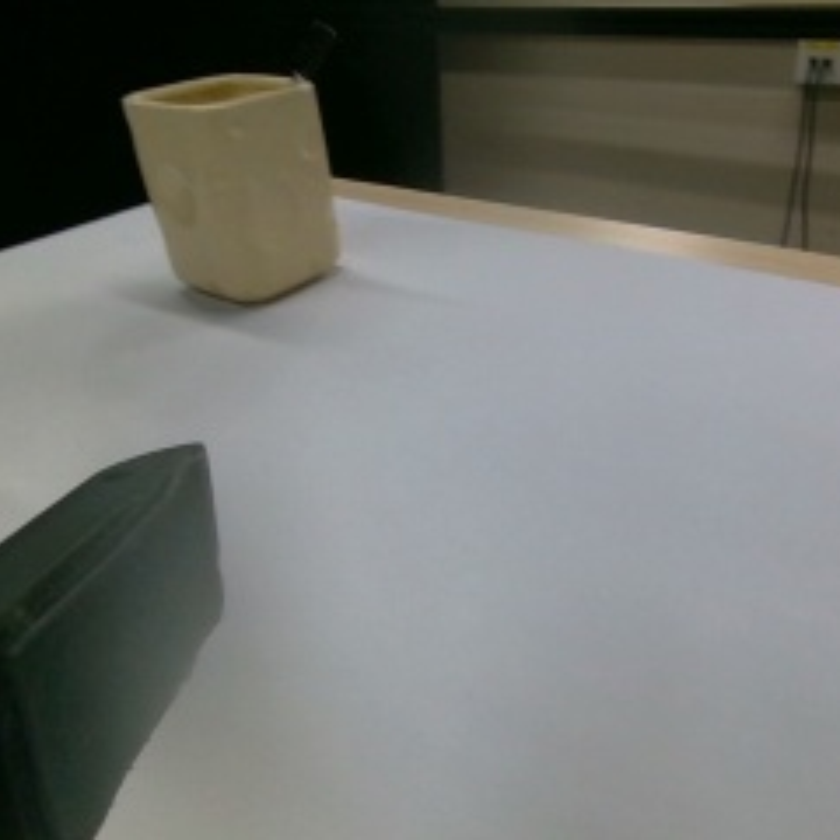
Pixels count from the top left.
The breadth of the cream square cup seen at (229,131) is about 0.098 m.
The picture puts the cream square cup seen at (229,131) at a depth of 0.378 m.
